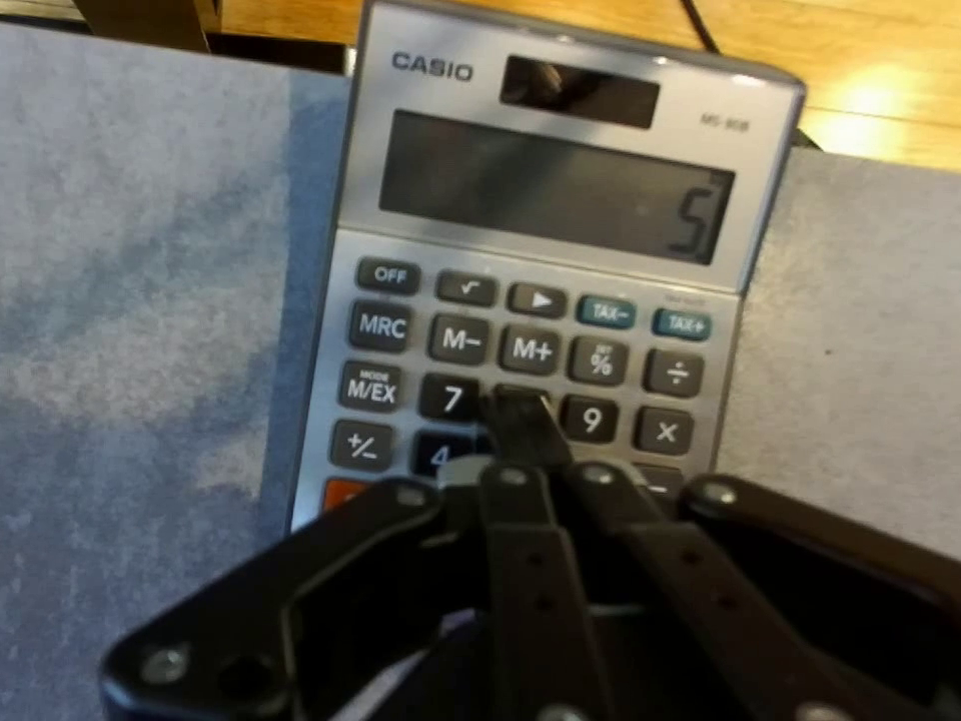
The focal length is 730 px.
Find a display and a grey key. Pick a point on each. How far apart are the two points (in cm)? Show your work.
Display: at (478, 176), depth ≈ 17.0 cm
Grey key: at (675, 369), depth ≈ 17.8 cm
Offset across the image ≈ 6.6 cm
Depth offset = 17.8 − 17.0 = 0.8 cm
Straight-line distance = √(offset across the image² + depth offset²) = √(6.6² + 0.8²) = 6.6 cm
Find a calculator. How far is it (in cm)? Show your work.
Location: (568, 151)
Edges: (330, 259), (737, 323)
Size in pixels = √((737 − 330)² + (323 − 259)²) = 412 px
True size ≈ 10.0 cm
Distance = focal length × true size ÷ size in pixels = 730 × 10.0 ÷ 412 = 17.7 cm
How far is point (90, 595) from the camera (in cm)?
18.2
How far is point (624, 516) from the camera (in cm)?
11.3
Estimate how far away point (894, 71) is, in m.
1.033
